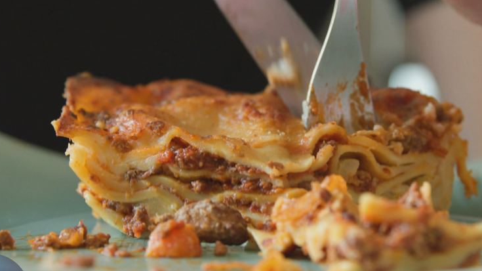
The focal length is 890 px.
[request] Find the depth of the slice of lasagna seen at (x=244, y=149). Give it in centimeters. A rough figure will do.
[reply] Its depth is about 28 cm.
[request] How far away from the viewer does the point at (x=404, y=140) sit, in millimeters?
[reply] It's roughly 308 mm from the lens.
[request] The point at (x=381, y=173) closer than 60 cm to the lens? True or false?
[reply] True.
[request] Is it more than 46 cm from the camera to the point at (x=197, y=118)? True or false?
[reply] False.
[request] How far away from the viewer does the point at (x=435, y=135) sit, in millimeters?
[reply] The depth is 318 mm.
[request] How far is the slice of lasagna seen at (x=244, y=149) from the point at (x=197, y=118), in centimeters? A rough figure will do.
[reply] I'd say 3 cm.
